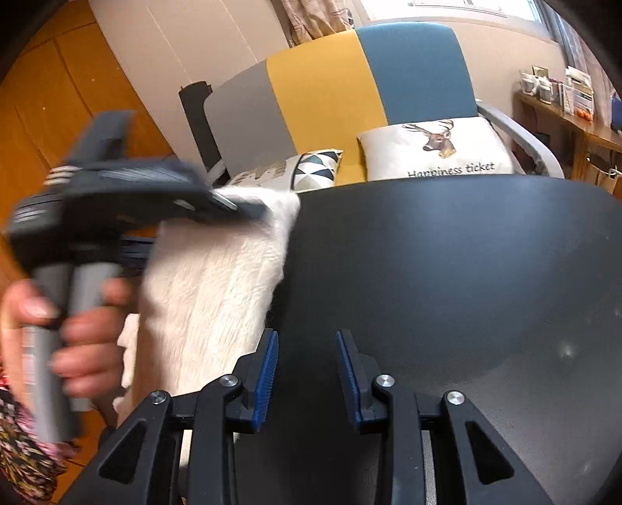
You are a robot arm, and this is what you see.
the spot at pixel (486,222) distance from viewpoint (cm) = 27.2
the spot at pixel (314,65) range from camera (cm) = 64.0
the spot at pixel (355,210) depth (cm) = 39.9
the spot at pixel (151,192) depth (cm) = 8.1
